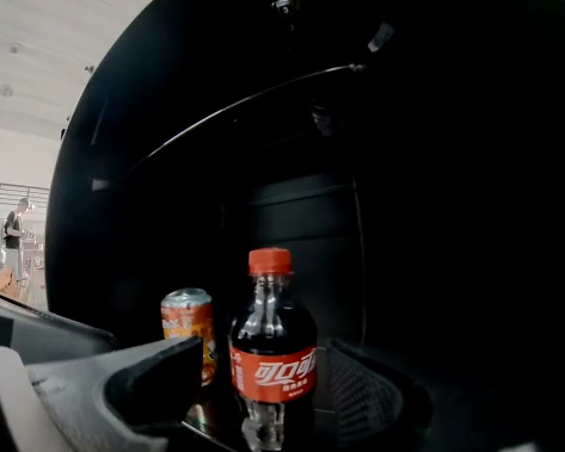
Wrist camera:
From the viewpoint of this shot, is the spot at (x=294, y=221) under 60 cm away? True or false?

true

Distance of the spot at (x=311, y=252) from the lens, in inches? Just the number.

12.5

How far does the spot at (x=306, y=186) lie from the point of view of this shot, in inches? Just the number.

13.2

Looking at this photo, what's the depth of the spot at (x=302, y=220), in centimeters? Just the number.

33.0

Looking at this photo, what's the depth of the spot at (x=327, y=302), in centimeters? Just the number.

29.3

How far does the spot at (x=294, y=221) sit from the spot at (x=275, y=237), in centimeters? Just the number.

4.9

